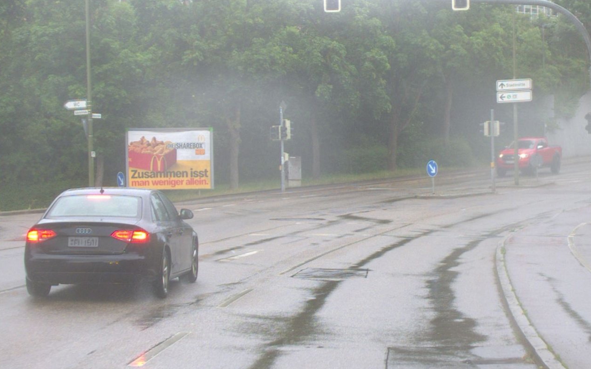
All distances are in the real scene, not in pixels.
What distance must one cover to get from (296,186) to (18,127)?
13.5 metres

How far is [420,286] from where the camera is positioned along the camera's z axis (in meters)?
22.4

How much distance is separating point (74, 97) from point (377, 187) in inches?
543

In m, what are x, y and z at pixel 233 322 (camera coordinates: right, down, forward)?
(-0.67, 1.48, 17.18)

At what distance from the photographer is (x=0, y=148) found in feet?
228

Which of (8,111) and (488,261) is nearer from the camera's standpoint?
(488,261)

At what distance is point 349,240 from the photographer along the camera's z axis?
114 feet

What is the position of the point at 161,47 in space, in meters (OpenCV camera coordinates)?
(-6.03, -6.15, 72.05)

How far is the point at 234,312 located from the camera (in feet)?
60.0

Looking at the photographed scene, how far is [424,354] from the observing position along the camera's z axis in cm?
1417

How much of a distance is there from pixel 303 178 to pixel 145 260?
5358 centimetres

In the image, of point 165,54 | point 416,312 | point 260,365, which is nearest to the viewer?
point 260,365

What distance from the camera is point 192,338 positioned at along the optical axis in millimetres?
15320

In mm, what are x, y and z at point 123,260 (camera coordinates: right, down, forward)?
(-2049, 900, 19038)

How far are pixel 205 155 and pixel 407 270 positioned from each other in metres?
44.2

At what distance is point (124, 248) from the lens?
19035mm

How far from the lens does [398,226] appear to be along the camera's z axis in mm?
41170

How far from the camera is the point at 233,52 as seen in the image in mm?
68741

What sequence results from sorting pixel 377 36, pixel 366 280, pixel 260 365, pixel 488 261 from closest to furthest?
pixel 260 365, pixel 366 280, pixel 488 261, pixel 377 36

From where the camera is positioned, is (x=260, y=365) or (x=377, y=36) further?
(x=377, y=36)

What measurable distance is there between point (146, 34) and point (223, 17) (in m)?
4.28

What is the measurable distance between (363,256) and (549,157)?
136 feet

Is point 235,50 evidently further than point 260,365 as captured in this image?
Yes
